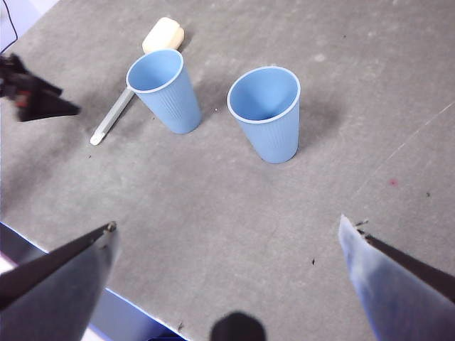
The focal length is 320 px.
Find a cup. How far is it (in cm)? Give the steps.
Pixel: (158, 78)
Endpoints: (148, 53), (175, 132)
Size in pixels = sqrt((175 - 148)**2 + (132 - 53)**2) = 83 px
Actual size ~ 11.7 cm
Depth = focal length * actual size / size in pixels = 320 * 11.7 / 83 = 45.1 cm
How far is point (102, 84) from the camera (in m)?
0.627
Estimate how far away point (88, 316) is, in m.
0.100
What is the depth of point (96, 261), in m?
0.103
